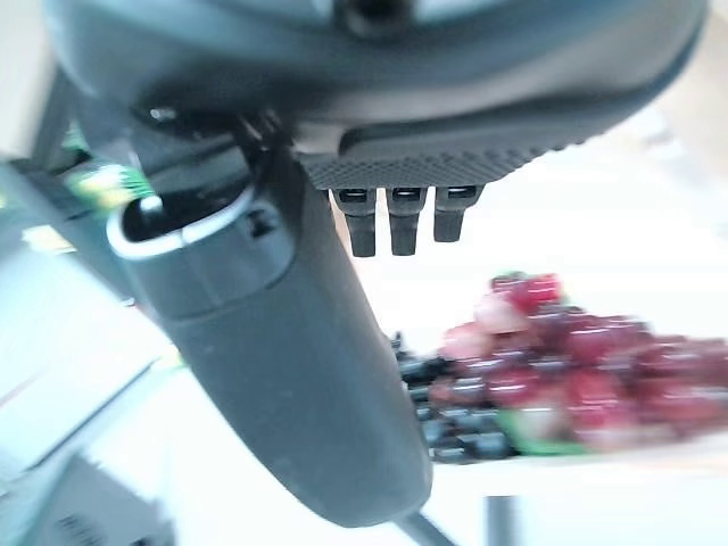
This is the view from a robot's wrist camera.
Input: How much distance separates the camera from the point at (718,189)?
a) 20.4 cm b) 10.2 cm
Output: a
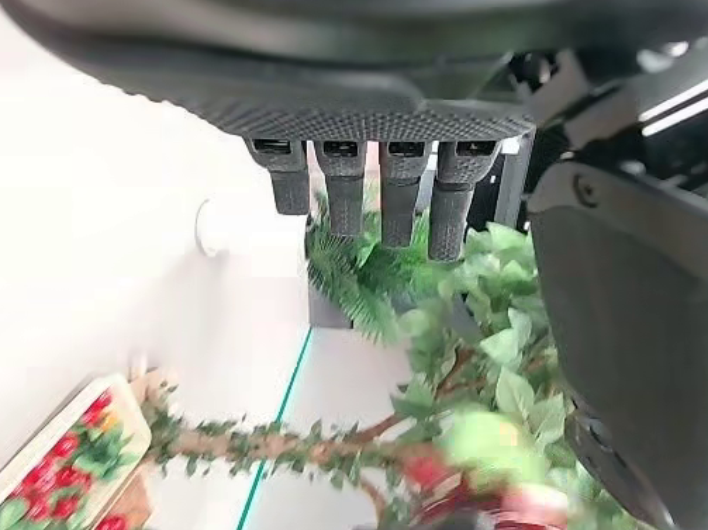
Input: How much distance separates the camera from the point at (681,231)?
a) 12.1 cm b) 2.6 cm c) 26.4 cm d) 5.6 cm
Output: d
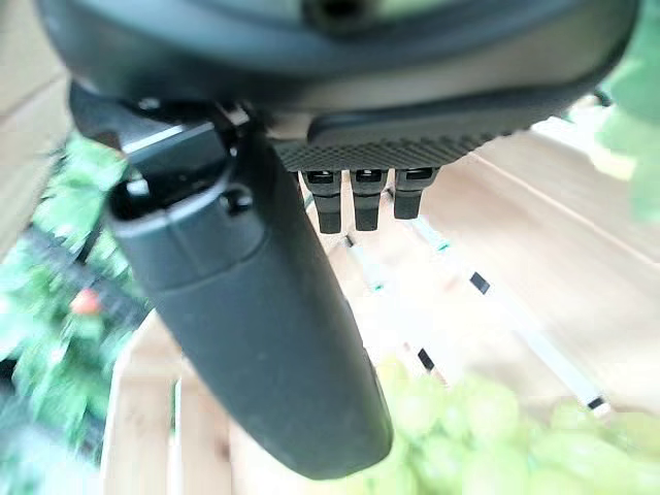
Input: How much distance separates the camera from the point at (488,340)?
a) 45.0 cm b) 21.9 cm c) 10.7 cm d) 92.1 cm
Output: b
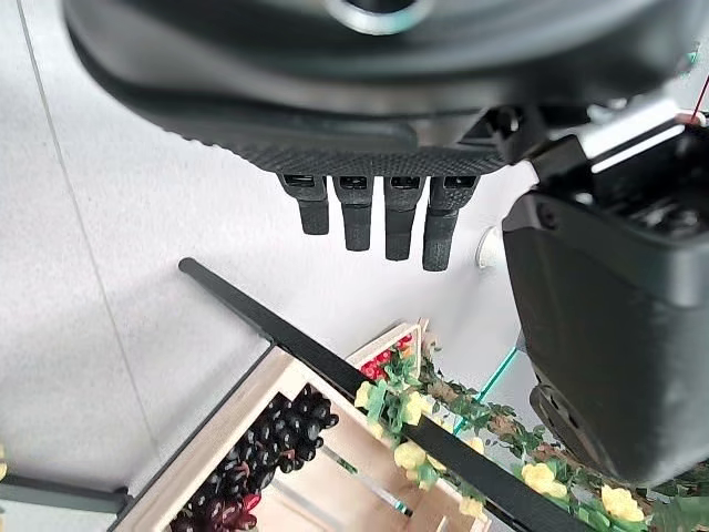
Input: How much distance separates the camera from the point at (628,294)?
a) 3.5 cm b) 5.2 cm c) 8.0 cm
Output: b
